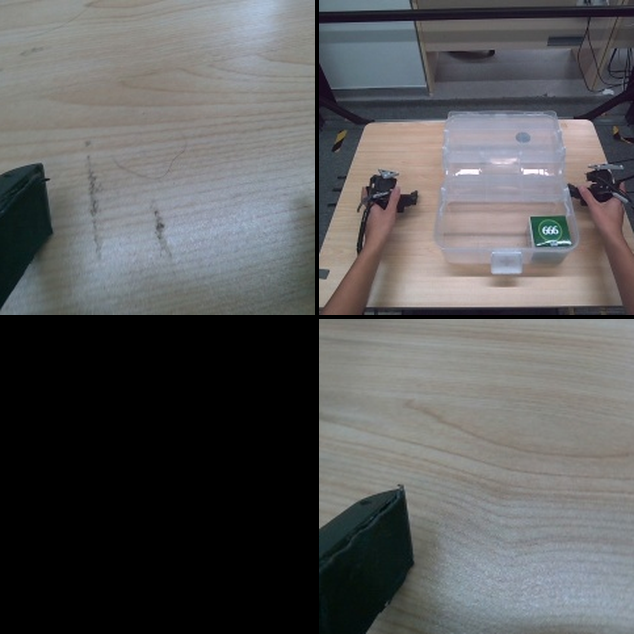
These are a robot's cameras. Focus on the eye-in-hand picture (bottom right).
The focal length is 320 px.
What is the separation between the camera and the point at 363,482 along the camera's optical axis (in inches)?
4.61

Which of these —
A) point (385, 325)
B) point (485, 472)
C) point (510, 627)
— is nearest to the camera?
point (510, 627)

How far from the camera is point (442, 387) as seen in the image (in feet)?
0.434

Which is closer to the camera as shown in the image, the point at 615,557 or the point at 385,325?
the point at 615,557

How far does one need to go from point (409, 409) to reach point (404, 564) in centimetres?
6.4

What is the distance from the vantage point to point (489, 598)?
9.1 centimetres

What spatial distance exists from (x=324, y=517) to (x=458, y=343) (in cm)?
8.8

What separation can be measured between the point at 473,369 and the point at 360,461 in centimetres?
5.7

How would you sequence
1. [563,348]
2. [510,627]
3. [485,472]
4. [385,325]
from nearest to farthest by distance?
[510,627] → [485,472] → [563,348] → [385,325]

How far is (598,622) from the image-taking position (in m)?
0.083

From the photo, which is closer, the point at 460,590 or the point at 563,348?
the point at 460,590

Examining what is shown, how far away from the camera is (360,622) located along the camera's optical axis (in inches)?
2.75

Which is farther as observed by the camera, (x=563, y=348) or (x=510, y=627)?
(x=563, y=348)

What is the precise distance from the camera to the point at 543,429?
115 millimetres

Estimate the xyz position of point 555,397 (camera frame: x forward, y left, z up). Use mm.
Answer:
(121, -31, 31)

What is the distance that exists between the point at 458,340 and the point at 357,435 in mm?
59

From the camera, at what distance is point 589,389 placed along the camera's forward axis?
0.394 feet

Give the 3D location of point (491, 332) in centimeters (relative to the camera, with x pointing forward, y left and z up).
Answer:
(14.3, -0.7, 6.4)

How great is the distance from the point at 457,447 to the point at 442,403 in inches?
0.85

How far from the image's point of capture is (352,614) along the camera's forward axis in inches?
2.63

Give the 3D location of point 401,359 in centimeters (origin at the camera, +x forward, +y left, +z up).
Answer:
(14.3, 3.1, 5.0)

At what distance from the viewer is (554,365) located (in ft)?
0.423
